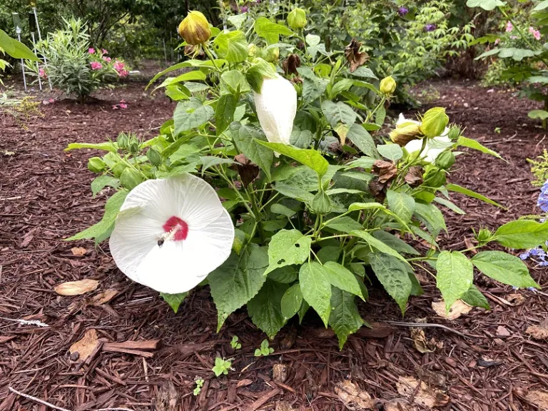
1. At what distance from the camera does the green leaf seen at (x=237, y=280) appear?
The green leaf seen at (x=237, y=280) lies at roughly 1036 mm from the camera.
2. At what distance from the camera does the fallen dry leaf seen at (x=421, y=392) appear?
The fallen dry leaf seen at (x=421, y=392) lies at roughly 1043 mm from the camera.
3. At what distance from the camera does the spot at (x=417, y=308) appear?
The spot at (x=417, y=308) lies at roughly 1247 mm from the camera.
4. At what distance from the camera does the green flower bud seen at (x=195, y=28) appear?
The green flower bud seen at (x=195, y=28) lies at roughly 899 mm from the camera.
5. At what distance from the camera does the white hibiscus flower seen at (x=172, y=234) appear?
The white hibiscus flower seen at (x=172, y=234) lies at roughly 1008 mm from the camera.
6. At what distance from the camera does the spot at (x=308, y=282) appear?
The spot at (x=308, y=282) lies at roughly 920 mm from the camera.
